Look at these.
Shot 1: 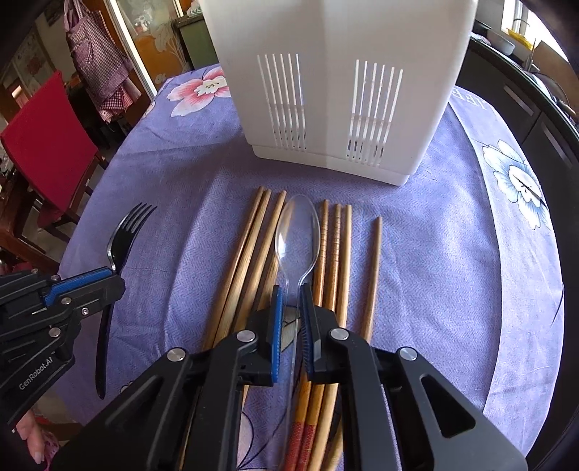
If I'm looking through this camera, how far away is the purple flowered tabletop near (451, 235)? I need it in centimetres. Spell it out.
thirteen centimetres
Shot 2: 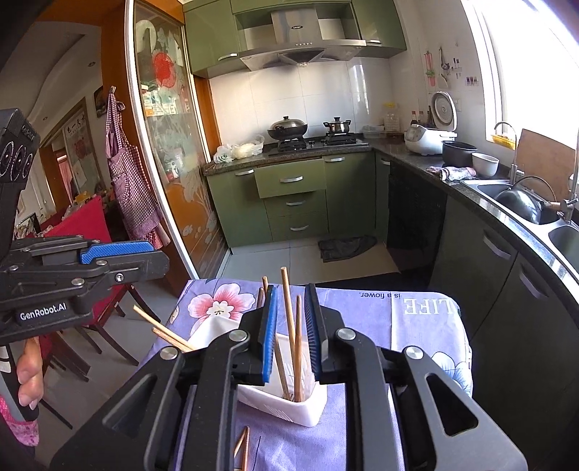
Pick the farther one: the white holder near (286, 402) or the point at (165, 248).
the point at (165, 248)
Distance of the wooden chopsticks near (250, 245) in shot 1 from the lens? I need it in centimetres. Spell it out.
fifteen centimetres
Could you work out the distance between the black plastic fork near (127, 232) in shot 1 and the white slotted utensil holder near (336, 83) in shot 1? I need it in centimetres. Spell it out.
sixteen centimetres
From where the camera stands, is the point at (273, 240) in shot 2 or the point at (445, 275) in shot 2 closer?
the point at (445, 275) in shot 2
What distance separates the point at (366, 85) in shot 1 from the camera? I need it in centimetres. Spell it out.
nine centimetres
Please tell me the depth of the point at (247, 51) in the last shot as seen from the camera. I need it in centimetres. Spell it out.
one hundred fourteen centimetres
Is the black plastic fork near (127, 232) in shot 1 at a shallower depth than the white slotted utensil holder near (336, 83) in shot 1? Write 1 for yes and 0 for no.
0
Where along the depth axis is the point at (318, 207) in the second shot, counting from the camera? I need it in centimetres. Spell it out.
one hundred sixty-eight centimetres
